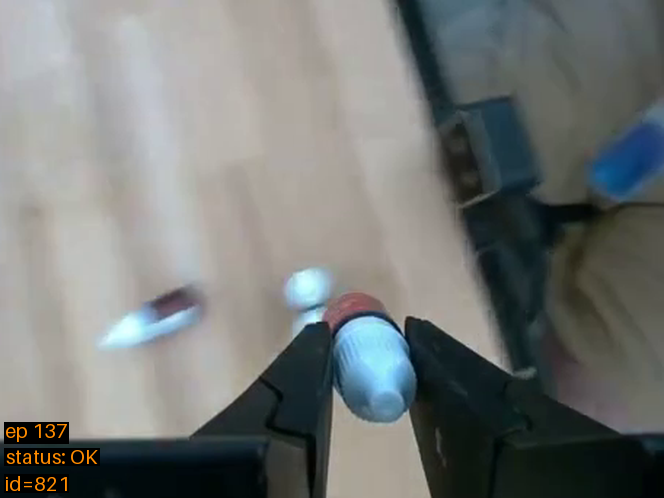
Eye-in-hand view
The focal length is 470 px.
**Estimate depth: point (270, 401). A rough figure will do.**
Looks like 7cm.

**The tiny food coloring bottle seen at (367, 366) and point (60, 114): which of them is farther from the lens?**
Point (60, 114) lies farther out.

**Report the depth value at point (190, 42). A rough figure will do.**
It's 26cm away.

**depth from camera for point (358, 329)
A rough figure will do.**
About 10cm.

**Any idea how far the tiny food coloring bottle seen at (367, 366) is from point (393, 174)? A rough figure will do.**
18cm or so.

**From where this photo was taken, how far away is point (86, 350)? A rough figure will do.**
The camera is 24cm from point (86, 350).

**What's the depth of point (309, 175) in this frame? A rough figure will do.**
It's roughly 26cm from the lens.

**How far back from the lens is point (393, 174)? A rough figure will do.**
26cm from the camera.

